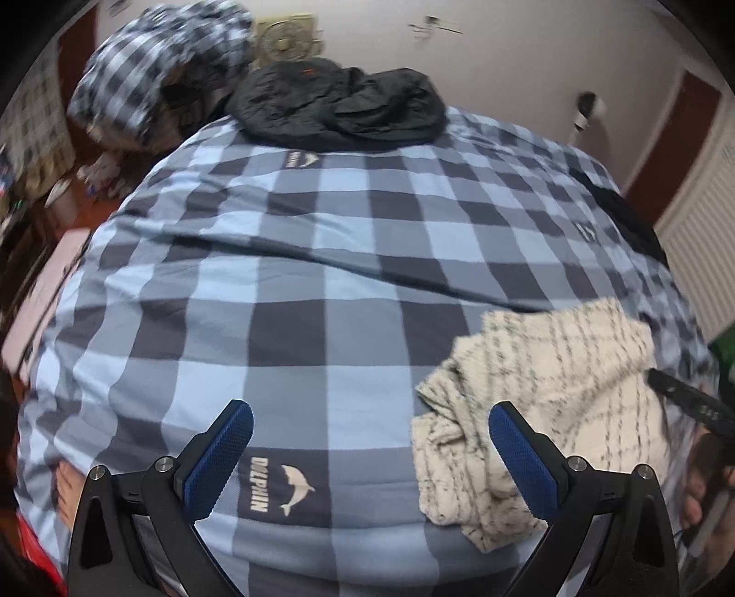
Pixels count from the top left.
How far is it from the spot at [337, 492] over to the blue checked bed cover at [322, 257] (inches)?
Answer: 10.4
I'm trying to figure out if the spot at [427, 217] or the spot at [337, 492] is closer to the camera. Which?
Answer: spot at [337, 492]
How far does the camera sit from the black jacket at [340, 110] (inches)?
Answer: 20.3
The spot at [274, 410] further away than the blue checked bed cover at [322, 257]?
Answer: No.
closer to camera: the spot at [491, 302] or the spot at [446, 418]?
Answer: spot at [446, 418]
